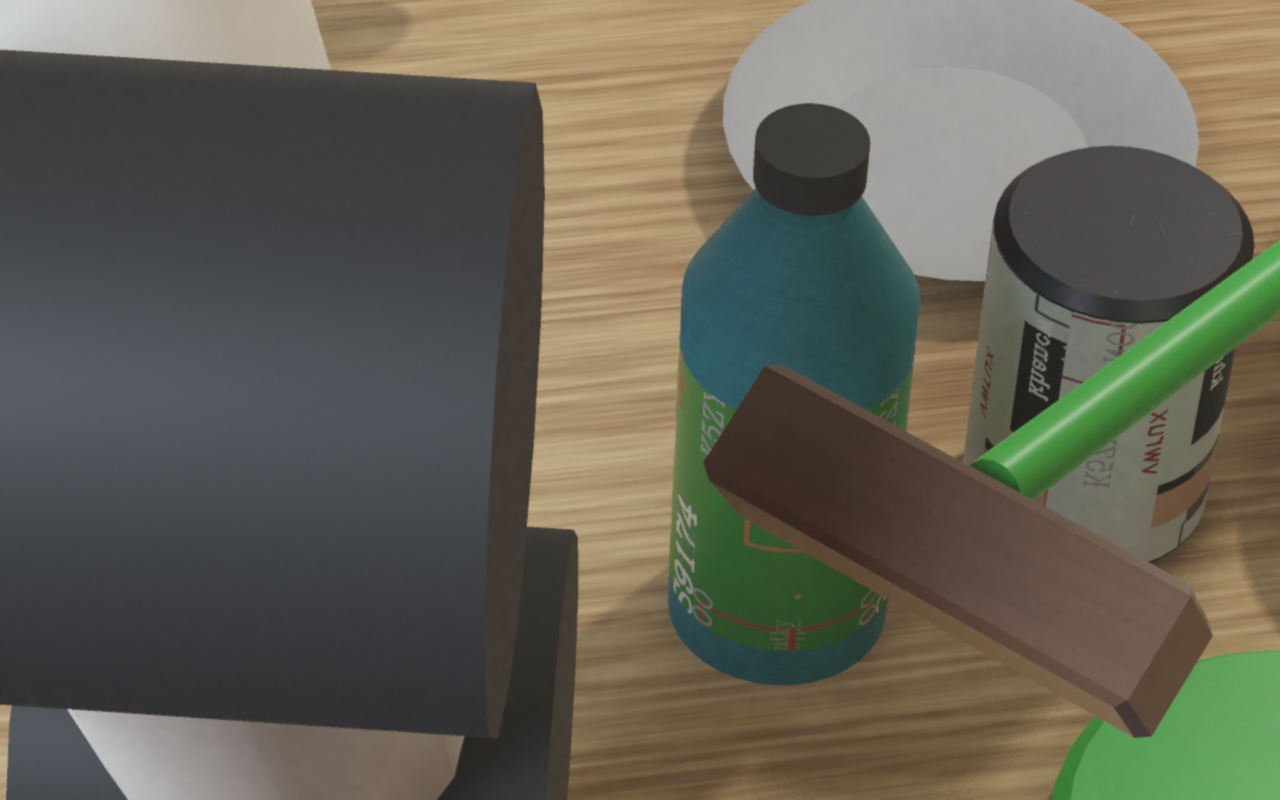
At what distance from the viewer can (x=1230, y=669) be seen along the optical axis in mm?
1016

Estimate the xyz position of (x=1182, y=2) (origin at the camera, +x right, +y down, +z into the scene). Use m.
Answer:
(0.192, -0.140, 1.264)

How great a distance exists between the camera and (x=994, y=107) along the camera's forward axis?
1.21m

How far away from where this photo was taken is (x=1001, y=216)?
1.02 m

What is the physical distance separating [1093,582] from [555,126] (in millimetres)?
613

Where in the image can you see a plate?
(959, 104)

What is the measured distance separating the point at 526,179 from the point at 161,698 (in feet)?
0.32

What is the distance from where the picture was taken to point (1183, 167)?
1.03 m

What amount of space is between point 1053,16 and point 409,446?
755mm

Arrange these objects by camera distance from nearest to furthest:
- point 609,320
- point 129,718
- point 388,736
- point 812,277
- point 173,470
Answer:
point 173,470 → point 129,718 → point 388,736 → point 812,277 → point 609,320

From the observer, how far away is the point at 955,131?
1204 mm

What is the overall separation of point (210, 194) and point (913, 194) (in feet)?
2.23

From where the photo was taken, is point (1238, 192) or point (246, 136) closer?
point (246, 136)

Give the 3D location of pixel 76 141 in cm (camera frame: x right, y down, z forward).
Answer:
(-8.3, -3.8, 52.8)

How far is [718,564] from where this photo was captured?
1005mm

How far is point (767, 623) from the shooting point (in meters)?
1.01

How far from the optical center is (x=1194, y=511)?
1.06 meters

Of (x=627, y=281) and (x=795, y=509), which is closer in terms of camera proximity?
(x=795, y=509)
